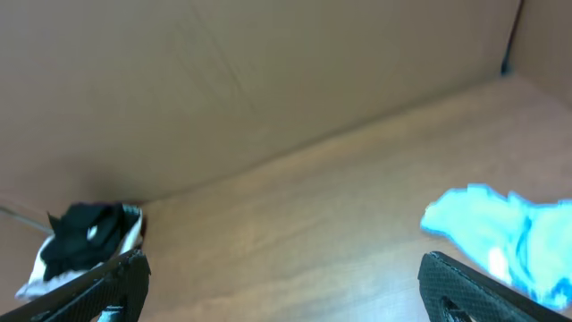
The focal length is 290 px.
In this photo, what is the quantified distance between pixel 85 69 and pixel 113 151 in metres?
0.256

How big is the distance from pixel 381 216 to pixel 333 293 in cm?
19.8

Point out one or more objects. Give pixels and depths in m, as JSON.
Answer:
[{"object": "blue garment", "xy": [500, 237], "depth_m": 0.506}]

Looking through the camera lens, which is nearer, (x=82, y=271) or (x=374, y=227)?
(x=374, y=227)

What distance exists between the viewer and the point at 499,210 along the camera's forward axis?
0.521 meters

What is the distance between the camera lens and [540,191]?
55.9cm

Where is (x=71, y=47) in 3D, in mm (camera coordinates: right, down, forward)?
(-414, -218, 558)

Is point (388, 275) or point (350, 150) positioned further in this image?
point (350, 150)

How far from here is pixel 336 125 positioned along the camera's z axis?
32.63 inches

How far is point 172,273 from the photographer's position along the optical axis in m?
0.753

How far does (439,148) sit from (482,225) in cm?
24.1

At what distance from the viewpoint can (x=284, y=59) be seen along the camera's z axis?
65.1 cm

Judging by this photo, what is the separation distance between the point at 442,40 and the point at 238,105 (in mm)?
509

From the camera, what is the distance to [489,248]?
510 millimetres

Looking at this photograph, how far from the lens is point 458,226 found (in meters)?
0.542

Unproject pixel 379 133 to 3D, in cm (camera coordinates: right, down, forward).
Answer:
(26.8, -7.3, 81.0)

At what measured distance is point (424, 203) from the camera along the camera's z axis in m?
0.629
